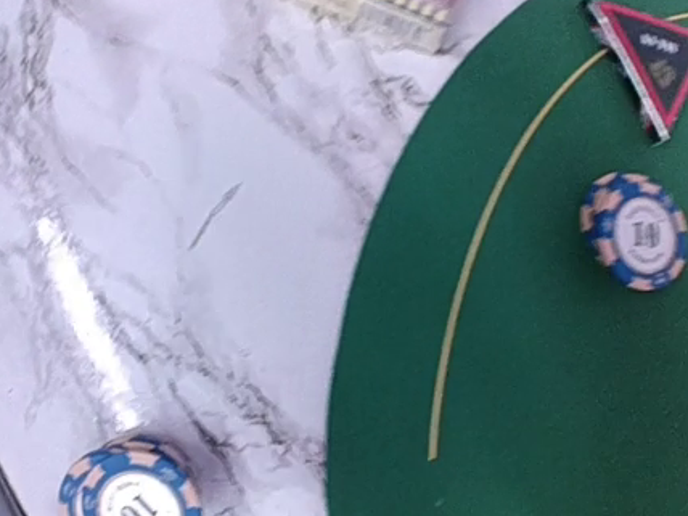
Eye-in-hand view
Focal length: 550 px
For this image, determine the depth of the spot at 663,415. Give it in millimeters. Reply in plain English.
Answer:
Somewhere near 193 mm.
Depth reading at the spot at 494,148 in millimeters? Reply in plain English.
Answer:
About 200 mm from the camera.
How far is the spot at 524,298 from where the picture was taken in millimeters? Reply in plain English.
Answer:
Maybe 194 mm.
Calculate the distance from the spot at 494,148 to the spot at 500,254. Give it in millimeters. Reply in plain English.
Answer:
About 40 mm apart.
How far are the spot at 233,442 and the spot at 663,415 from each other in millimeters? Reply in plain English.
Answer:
Roughly 168 mm.
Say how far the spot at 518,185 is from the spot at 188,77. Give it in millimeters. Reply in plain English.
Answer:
Best guess: 129 mm.
